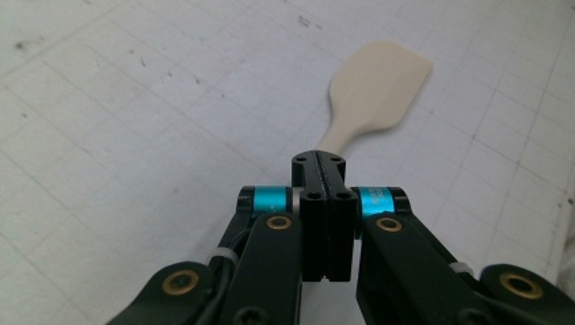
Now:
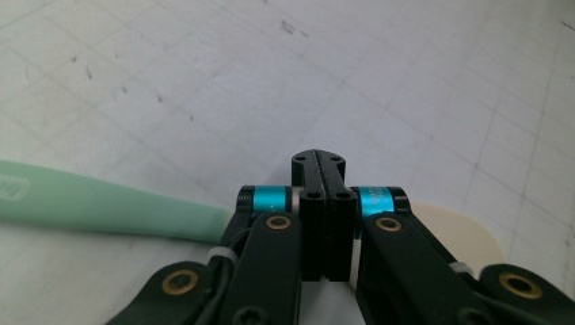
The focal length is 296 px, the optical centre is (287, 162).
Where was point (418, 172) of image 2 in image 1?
[417, 141]
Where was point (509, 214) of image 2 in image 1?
[503, 178]
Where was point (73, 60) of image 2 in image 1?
[131, 52]
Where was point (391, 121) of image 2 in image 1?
[394, 98]
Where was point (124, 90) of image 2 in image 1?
[169, 74]
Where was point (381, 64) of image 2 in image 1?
[387, 50]
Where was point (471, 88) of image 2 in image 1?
[473, 70]
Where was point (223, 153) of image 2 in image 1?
[248, 123]
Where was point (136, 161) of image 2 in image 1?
[179, 128]
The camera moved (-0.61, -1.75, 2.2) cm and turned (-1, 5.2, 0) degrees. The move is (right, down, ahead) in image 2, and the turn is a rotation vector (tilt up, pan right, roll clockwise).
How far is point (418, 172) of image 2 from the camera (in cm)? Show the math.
Match in image 1: (417, 141)
Lens distortion: small
With the camera's turn undone = (417, 141) rotated by (1, -5.2, 0) degrees = (386, 137)
Shift in y = 137 − 172 = -35 px
Pixels from centre = 137 − 162 = -25 px
Depth = (focal length × move down − pixels from centre × move ahead) / shift = (296 × (-1.75) − (-25) × 2.2) / (-35) = (-518 − (-55)) / (-35) = -463 / (-35) = 13.2 cm
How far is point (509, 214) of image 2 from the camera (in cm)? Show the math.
Match in image 1: (503, 178)
Lens distortion: small
With the camera's turn undone = (503, 178) rotated by (1, -5.2, 0) degrees = (464, 172)
Shift in x = 464 − 509 = -45 px
Pixels from centre = 464 − 287 = 177 px
Depth = (focal length × move right − pixels from centre × move ahead) / shift = (296 × (-0.61) − 177 × 2.2) / (-45) = (-180.56 − 389.4) / (-45) = -569.96 / (-45) = 12.7 cm
